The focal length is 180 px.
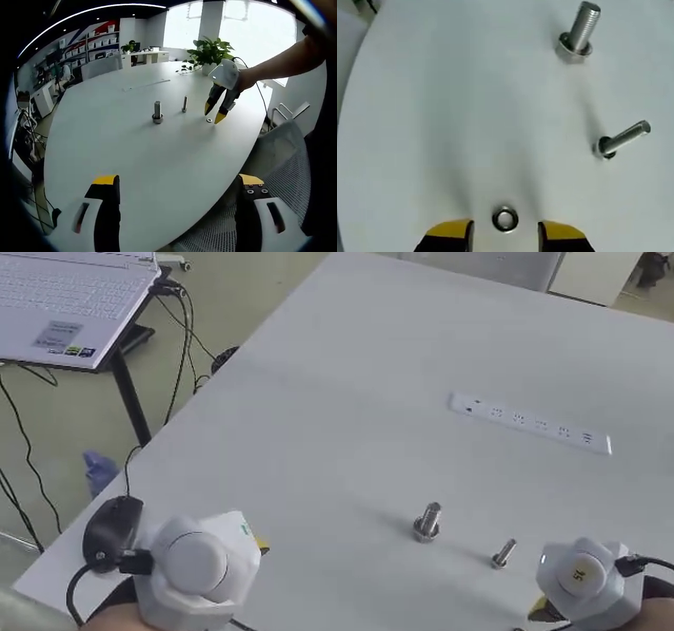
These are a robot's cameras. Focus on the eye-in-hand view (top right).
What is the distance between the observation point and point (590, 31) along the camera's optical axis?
0.448 ft

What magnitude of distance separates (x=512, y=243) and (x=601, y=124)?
0.413ft

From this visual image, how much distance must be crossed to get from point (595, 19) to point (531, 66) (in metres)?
0.078

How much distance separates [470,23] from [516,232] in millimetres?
225

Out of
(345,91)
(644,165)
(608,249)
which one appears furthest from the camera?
(345,91)

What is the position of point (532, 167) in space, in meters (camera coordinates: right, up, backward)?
(0.021, -0.032, -0.136)

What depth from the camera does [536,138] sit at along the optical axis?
0.144 metres

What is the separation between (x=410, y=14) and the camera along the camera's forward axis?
214mm

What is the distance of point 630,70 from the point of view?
178 millimetres

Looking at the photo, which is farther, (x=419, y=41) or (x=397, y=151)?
(x=419, y=41)

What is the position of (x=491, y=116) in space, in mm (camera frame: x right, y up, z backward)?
(-12, 8, -151)

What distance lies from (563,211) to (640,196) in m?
0.081

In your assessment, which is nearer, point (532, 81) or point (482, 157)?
point (482, 157)

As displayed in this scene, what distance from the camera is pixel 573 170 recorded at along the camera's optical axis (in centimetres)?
13.5

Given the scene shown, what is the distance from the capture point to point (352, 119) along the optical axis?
0.150 m

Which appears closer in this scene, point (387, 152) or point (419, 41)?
point (387, 152)

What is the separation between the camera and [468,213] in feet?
0.399

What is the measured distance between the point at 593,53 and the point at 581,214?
17.1 cm

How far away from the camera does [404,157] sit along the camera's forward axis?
13.6 centimetres

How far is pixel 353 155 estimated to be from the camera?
135 millimetres

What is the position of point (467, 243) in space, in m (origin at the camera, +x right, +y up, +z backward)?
(-0.019, -0.058, -0.075)

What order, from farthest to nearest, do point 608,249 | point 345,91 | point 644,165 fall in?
point 345,91
point 644,165
point 608,249
